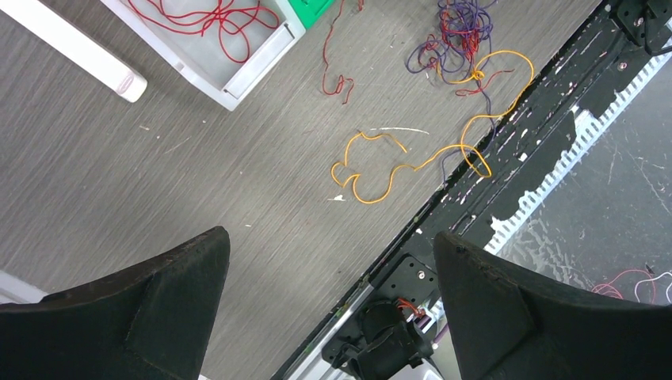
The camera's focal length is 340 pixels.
Looking at the image, is the white plastic bin at pixel 225,78 situated on the gripper's left or right?
left

How far forward, along the gripper's axis, is the white plastic bin at pixel 225,78 from the tips of the jaws, in cm? Just the number.
26.8

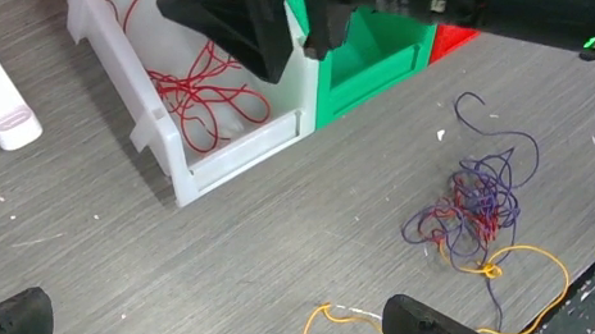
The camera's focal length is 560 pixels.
Looking at the image, is the white plastic bin at pixel 199,172 situated on the gripper's left or right?
left

How far forward, along the gripper's axis, is the green plastic bin at pixel 385,51 from the tips of the jaws, in cm? Just the number.
32.7

